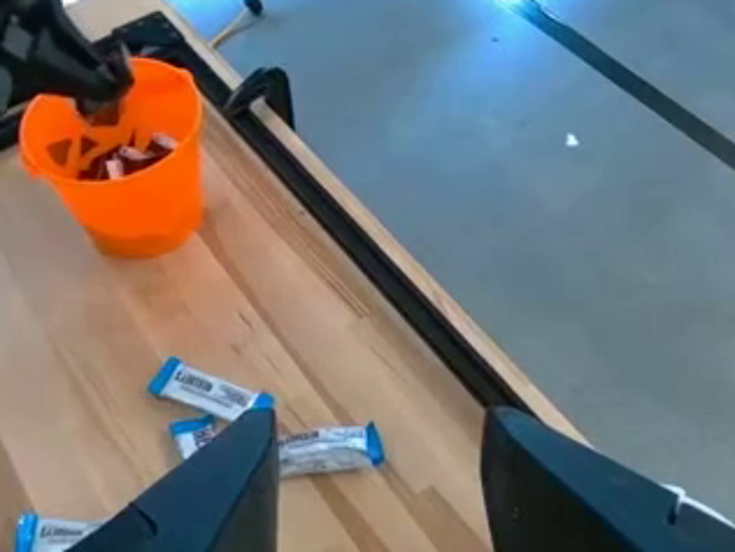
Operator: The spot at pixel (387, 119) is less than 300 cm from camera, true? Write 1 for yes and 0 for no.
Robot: 1
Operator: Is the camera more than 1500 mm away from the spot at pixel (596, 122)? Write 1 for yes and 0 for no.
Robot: 1
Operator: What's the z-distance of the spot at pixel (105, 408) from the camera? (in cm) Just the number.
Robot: 58
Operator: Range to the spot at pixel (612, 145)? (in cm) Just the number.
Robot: 198
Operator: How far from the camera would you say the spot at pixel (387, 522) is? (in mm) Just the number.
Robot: 528
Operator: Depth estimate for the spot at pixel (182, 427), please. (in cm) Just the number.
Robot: 56
